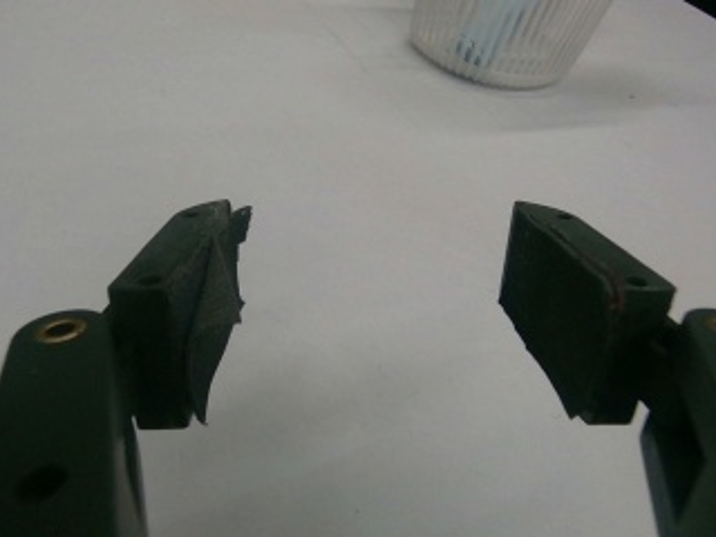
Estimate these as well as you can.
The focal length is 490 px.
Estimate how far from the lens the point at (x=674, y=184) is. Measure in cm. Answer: 29.7 cm.
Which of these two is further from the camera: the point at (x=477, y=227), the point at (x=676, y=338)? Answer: The point at (x=477, y=227).
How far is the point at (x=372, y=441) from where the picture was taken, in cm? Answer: 14.6 cm.
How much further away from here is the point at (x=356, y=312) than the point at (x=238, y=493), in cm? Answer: 5.0 cm.
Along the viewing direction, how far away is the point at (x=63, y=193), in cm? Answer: 18.5 cm.
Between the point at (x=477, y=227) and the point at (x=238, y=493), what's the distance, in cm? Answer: 15.3 cm.
